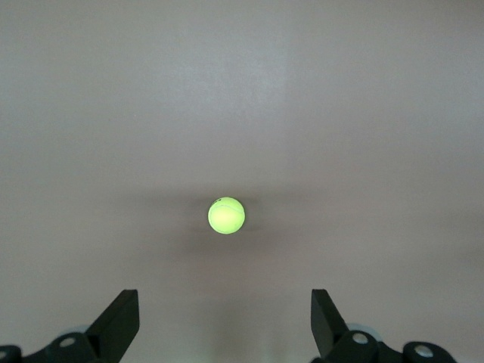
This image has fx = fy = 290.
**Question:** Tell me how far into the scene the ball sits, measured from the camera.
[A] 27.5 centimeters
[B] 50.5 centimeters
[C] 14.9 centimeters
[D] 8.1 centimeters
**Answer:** B

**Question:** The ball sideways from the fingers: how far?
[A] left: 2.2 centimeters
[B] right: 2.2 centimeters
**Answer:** A

